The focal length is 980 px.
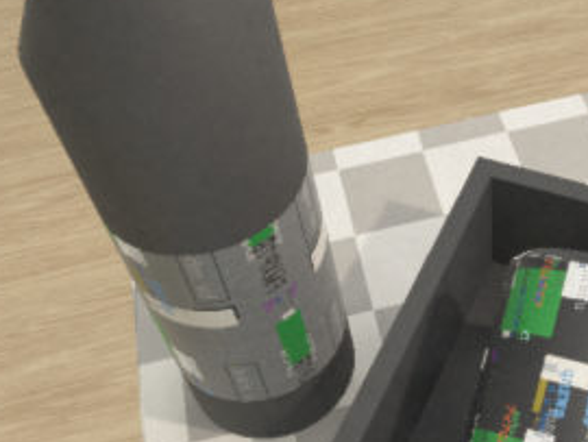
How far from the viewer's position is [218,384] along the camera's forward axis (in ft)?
1.51

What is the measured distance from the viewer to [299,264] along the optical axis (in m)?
0.41

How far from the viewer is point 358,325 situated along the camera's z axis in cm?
53.1

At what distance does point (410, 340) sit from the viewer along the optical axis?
43.3 cm

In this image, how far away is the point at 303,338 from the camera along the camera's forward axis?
0.44m
